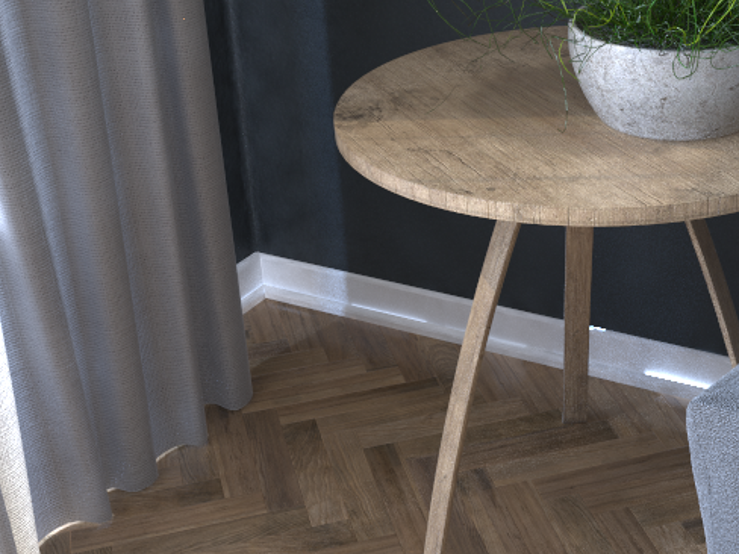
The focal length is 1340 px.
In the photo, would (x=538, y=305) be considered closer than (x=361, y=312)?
Yes

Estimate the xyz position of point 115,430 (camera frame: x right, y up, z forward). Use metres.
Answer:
(-0.35, -0.21, 1.91)

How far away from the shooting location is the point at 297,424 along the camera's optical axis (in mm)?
2071

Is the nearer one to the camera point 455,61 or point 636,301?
point 455,61

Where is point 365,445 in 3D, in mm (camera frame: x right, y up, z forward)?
(-4, -248, 2006)

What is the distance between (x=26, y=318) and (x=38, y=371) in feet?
0.27

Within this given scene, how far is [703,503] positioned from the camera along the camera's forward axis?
1.05 m

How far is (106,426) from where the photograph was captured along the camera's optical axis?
1.91 metres

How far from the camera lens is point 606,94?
1371mm

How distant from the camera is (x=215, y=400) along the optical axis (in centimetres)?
213

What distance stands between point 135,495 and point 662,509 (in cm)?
73

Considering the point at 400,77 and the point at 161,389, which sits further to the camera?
the point at 161,389

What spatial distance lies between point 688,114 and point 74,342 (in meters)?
0.91

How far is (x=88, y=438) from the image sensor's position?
5.97ft

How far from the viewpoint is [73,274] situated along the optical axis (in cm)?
181

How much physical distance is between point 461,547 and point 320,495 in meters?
0.23

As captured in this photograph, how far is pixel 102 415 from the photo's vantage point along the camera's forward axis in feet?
6.25

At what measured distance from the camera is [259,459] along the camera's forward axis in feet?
6.55

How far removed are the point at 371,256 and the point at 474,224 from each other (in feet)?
0.74

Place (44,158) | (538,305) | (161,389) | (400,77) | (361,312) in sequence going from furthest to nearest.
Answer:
(361,312) > (538,305) > (161,389) > (44,158) > (400,77)

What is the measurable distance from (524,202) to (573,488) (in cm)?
72

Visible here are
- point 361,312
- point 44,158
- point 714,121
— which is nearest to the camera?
point 714,121

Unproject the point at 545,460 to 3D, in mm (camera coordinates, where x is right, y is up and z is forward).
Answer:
(254, -264, 1934)
